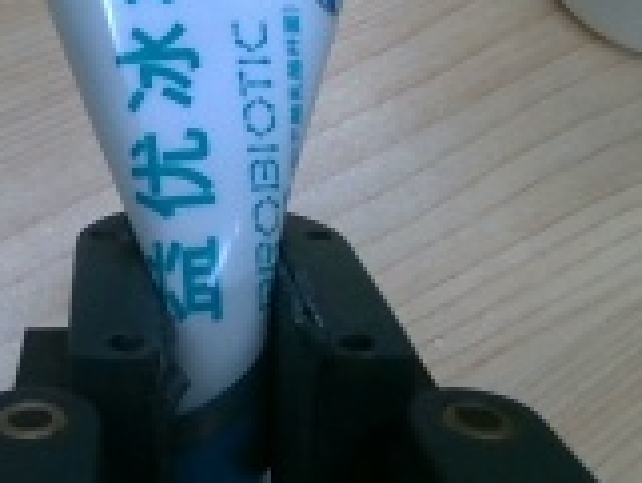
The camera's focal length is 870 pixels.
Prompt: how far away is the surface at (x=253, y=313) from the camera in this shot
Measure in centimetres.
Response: 8.7

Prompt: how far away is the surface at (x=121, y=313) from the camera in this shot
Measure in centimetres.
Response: 8.0

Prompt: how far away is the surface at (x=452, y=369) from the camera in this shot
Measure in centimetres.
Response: 20.9

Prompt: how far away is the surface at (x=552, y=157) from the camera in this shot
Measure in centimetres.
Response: 22.8

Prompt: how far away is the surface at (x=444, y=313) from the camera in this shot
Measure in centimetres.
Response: 21.2

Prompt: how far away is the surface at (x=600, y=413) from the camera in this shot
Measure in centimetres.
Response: 21.6

